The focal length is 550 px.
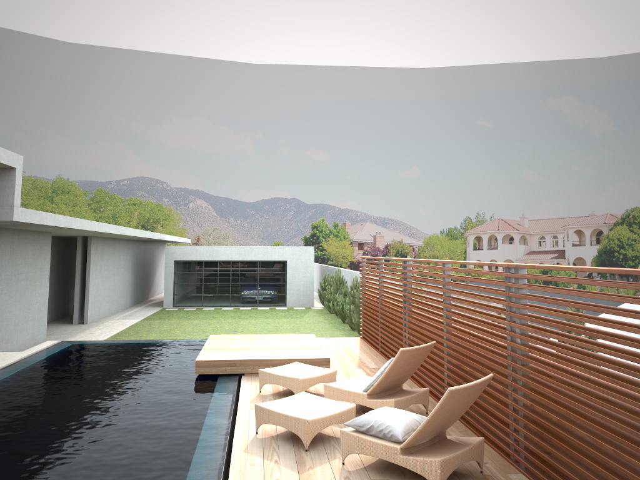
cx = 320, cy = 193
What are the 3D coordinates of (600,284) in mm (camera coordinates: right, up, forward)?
(1826, -592, 3589)

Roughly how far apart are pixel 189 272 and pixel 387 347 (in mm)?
17229

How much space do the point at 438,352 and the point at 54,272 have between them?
16.8 meters

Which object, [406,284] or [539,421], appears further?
[406,284]

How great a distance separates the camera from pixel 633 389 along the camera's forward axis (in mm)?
3263

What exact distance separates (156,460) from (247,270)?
20720 mm

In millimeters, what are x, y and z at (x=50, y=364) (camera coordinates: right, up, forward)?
(-4387, -2789, 9005)

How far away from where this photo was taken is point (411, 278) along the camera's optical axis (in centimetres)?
802

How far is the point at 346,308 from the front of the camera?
19269mm

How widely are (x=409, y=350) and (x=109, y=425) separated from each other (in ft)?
10.8

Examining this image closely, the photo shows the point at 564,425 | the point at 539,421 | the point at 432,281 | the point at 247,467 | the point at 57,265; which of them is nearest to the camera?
the point at 564,425

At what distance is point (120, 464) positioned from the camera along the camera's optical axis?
480 centimetres

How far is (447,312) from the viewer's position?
6491mm

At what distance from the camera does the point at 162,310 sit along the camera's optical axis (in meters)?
23.6

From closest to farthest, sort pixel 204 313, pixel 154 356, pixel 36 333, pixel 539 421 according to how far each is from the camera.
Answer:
pixel 539 421 → pixel 154 356 → pixel 36 333 → pixel 204 313

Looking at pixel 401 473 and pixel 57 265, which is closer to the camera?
pixel 401 473

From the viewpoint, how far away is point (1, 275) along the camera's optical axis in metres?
12.4

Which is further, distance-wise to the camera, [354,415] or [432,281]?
[432,281]

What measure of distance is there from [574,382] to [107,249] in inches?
776

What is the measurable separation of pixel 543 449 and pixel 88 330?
1567 cm

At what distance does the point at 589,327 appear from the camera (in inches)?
154

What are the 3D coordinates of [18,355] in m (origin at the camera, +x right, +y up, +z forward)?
(-5.33, -2.86, 9.76)

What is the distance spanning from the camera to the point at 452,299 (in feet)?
20.7
